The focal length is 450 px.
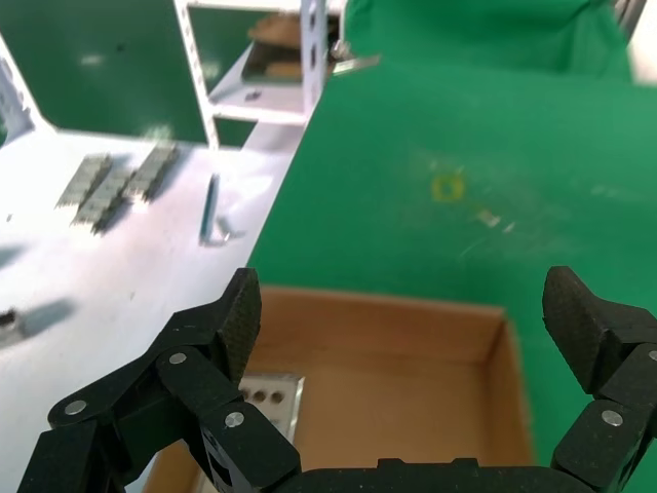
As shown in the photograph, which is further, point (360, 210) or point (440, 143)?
point (440, 143)

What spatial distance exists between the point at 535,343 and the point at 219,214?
38.4cm

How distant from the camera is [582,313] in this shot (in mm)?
121

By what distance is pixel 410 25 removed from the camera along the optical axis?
3.543 ft

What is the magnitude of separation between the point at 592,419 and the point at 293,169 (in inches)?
16.38

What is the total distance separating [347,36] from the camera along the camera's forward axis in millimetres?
1118

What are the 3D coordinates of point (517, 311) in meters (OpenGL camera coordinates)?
(0.146, -0.050, -0.332)

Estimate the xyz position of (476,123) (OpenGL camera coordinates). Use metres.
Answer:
(0.179, 0.148, -0.524)

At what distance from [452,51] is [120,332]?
3.300ft

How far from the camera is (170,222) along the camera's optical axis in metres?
0.55

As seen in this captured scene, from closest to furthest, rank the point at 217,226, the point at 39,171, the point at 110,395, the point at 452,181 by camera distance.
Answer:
the point at 110,395, the point at 452,181, the point at 217,226, the point at 39,171

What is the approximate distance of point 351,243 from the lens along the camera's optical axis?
1.285ft

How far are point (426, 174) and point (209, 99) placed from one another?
120.2 cm

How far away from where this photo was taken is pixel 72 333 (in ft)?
1.47

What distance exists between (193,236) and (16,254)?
0.19m

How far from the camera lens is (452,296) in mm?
345

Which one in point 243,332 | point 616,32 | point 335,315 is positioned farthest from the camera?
point 616,32

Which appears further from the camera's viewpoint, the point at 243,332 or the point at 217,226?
the point at 217,226

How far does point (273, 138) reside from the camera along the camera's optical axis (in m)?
1.68

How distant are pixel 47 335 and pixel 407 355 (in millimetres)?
351

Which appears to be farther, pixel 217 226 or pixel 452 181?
pixel 217 226

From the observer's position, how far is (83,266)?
0.51 meters

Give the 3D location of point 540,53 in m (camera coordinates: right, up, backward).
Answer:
(0.532, 0.484, -1.076)
